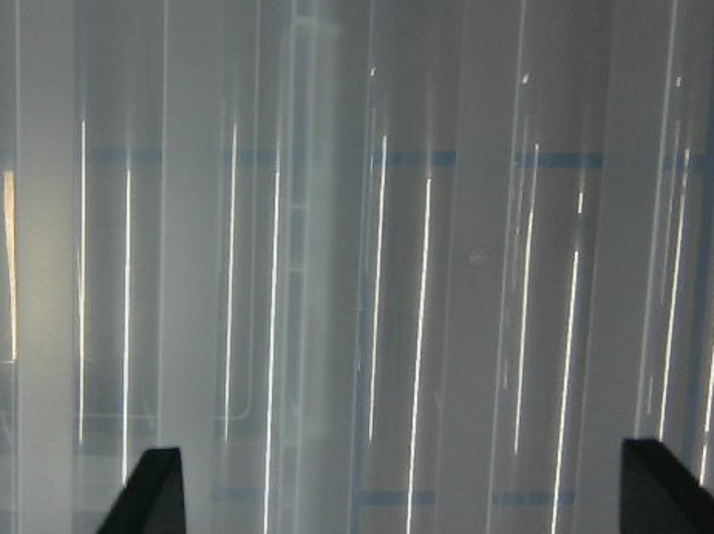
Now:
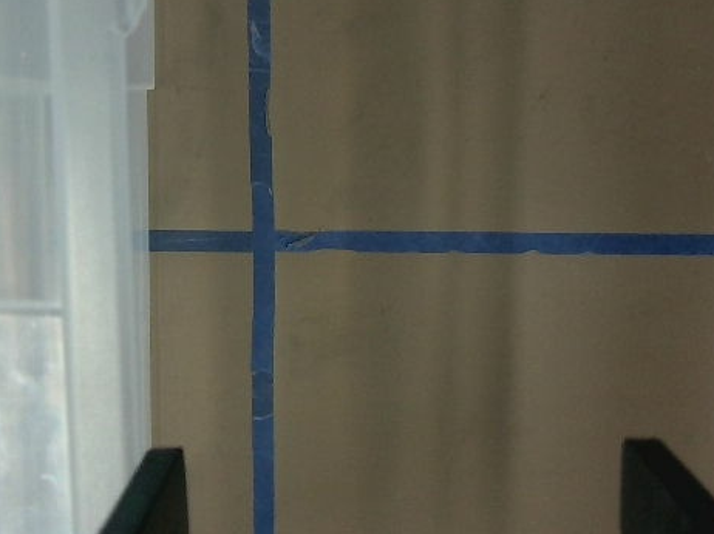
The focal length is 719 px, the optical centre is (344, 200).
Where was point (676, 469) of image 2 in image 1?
on the gripper
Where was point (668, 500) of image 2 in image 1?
on the gripper
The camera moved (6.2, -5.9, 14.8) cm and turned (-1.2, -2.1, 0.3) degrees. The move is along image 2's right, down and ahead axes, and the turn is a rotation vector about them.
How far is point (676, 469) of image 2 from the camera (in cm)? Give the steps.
Same point in image 1: it moves with the camera, so can't triangulate
Estimated depth ≈ 12.9 cm
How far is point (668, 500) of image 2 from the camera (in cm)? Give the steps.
Same point in image 1: it moves with the camera, so can't triangulate
Estimated depth ≈ 12.3 cm
